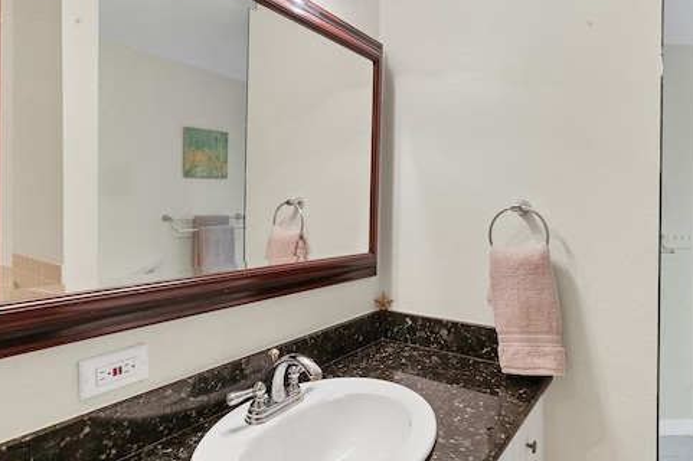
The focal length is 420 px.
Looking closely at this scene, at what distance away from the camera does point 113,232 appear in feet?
2.99

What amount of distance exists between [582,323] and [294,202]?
97cm

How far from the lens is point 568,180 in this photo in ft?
4.11

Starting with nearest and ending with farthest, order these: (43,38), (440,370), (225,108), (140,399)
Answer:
1. (43,38)
2. (140,399)
3. (225,108)
4. (440,370)

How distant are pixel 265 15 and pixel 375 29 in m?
0.58

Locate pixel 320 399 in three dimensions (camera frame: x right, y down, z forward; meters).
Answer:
(-0.07, 0.45, 1.15)

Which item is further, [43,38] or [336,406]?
[336,406]

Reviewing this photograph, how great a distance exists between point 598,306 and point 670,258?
248mm

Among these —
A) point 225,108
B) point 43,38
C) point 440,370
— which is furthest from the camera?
point 440,370

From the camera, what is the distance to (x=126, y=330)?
0.92 metres

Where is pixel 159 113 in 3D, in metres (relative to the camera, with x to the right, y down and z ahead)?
(-0.42, -0.27, 0.98)

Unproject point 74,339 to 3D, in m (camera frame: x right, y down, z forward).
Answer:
(-0.51, 0.20, 0.83)

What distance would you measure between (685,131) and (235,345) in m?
1.44

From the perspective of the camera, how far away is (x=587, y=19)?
120 centimetres

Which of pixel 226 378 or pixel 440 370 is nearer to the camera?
pixel 226 378

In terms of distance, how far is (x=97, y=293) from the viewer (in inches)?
34.0

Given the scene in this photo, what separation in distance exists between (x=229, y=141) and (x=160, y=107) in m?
0.19

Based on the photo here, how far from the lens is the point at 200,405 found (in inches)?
41.5

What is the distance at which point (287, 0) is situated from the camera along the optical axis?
123 centimetres

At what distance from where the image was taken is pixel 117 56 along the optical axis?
0.91 meters

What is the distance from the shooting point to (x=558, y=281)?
50.4 inches

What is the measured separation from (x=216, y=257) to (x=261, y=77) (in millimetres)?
532

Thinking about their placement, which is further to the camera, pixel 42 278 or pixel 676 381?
pixel 676 381
